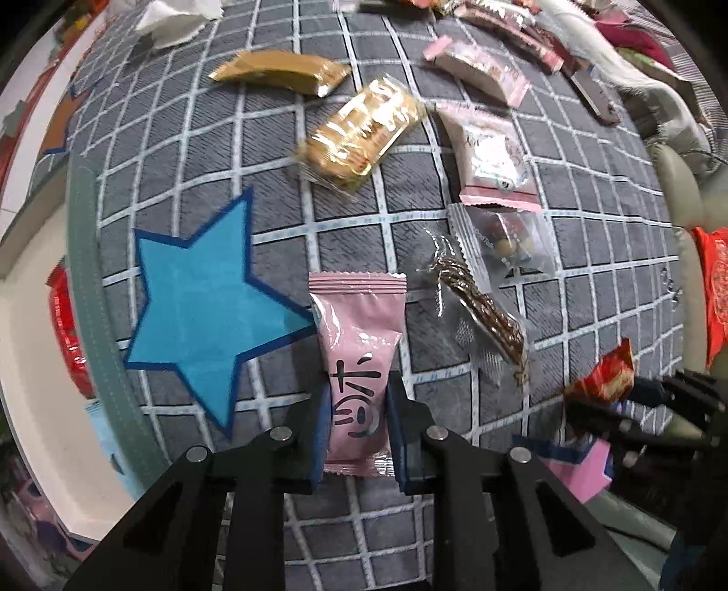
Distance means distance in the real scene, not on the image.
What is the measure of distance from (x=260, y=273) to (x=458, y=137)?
0.467 feet

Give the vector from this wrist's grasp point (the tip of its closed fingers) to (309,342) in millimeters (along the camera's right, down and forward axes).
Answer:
(-25, -19, 9)

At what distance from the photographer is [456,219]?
145 mm

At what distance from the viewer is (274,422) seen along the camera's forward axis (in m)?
0.138

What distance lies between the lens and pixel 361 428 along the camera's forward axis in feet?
0.357

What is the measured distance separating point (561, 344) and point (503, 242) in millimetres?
81

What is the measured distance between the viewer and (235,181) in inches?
5.34

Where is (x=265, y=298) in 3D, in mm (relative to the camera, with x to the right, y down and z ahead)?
(-48, -6, 138)

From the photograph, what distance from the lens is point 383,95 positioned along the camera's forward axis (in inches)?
5.15

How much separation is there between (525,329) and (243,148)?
7.95 inches

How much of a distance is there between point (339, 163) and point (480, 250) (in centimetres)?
9.0

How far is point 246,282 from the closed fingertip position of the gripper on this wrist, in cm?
7.6

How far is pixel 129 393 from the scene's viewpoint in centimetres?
12.7

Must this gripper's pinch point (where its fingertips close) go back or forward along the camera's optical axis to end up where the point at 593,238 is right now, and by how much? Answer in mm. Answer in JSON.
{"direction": "forward", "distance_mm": 25}

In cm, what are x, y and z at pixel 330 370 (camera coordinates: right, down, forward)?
(-1.1, 2.4, 11.1)

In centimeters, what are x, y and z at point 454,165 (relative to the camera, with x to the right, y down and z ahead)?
(5.7, -8.7, 14.6)

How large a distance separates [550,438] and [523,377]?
2.43 inches

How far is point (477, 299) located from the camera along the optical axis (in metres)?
0.145

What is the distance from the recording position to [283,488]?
0.063m

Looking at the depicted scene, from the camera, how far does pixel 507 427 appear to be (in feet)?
0.486

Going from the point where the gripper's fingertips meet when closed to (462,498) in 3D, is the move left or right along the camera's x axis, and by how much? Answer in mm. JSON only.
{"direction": "right", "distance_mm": 24}

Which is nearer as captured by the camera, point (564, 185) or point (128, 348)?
point (128, 348)

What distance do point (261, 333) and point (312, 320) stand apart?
0.027 m
